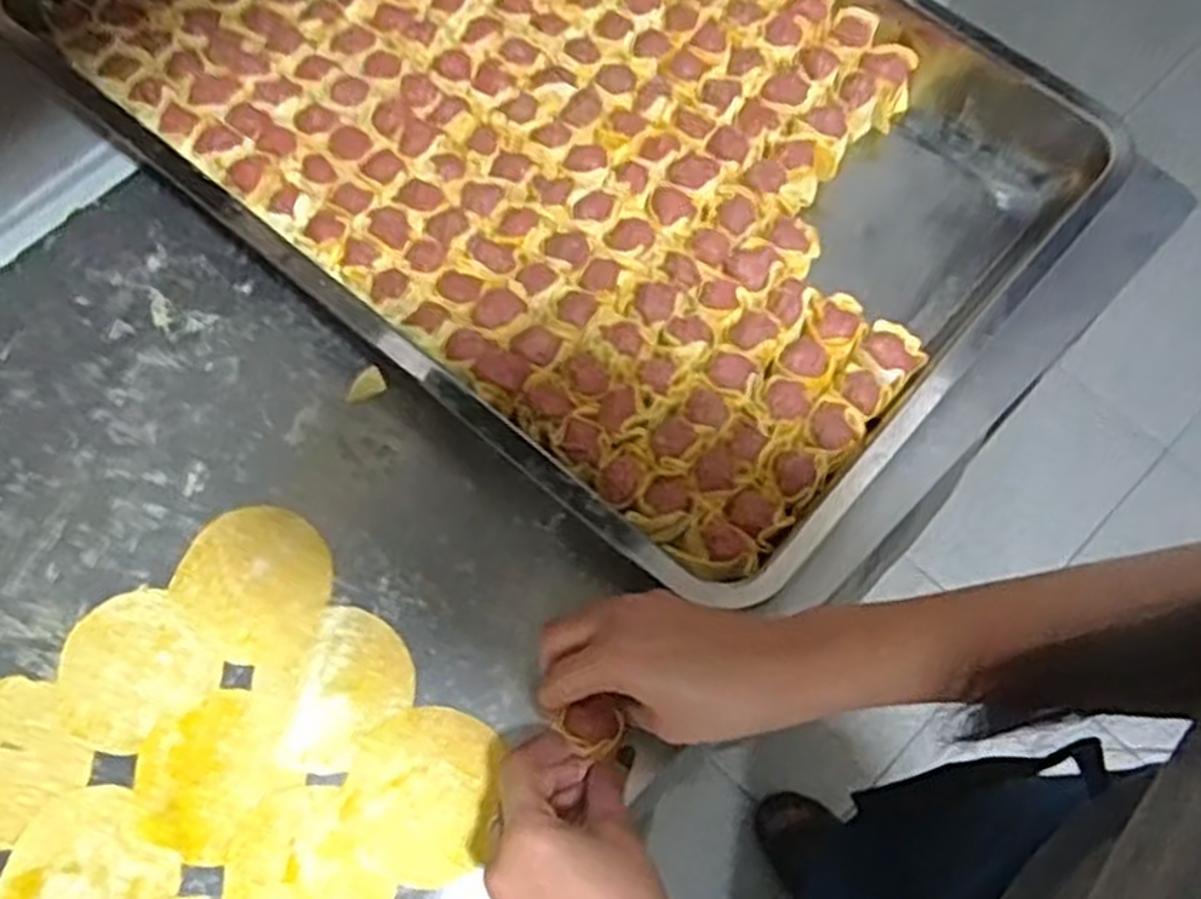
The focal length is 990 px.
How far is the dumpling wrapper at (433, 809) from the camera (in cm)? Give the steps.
Opposite edges: (423, 706), (423, 891)
Real span ≈ 9.2 cm
Span in the image = 891 - 706 = 185 px
Depth = focal length · real span / span in the image = 990 · 9.2 / 185 = 49.2 cm
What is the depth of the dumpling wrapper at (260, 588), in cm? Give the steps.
Opposite edges: (166, 588), (332, 588)
Real span ≈ 8.8 cm
Span in the image = 332 - 166 = 166 px
Depth = focal length · real span / span in the image = 990 · 8.8 / 166 = 52.5 cm
